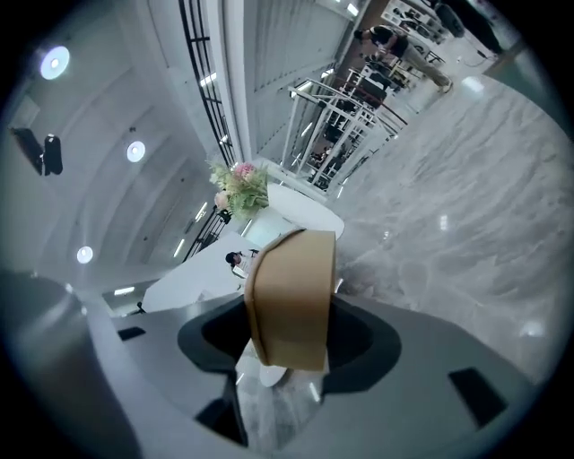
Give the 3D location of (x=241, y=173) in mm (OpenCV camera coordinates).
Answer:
(-104, -124, 294)

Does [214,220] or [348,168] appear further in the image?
[214,220]

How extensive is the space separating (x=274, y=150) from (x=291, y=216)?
5243 millimetres

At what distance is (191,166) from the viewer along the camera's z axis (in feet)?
16.29

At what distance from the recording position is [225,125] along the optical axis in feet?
8.98

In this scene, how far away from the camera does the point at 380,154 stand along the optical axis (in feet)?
0.96

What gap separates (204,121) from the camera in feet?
11.78

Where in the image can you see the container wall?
[292,301]

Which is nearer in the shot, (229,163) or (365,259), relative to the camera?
(365,259)

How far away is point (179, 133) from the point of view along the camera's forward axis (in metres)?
3.32

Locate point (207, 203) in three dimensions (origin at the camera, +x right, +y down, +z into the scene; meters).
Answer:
(-4.788, -1.397, 7.508)

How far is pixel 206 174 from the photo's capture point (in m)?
5.77

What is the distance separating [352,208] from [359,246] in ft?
0.46

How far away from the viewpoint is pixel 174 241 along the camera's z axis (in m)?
6.17

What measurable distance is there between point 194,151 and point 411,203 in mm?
6284

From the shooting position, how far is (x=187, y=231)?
6.94m

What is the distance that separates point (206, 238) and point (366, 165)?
19.612 feet

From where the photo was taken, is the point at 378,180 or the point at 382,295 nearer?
the point at 382,295
